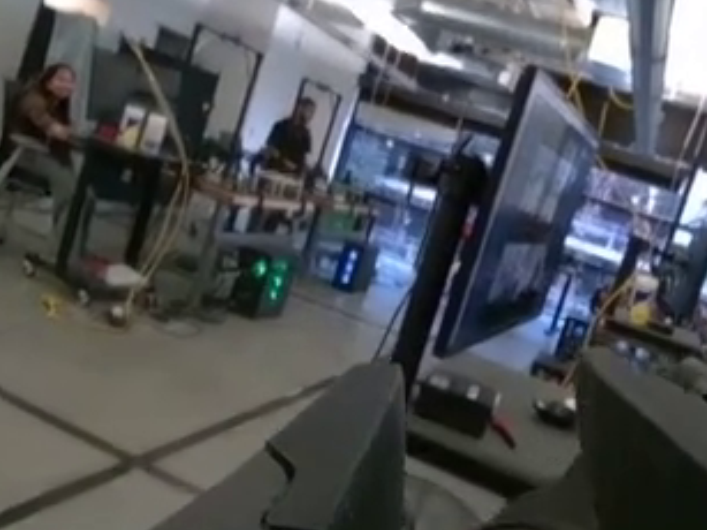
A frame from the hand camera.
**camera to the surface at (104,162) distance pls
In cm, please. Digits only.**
478.0

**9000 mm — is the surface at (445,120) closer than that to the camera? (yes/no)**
yes

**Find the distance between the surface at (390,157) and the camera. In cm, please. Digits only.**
561.3

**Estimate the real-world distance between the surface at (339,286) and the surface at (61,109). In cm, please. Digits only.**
233.0

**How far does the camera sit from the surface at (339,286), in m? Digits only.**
5.871

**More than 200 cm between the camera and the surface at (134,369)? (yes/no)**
yes

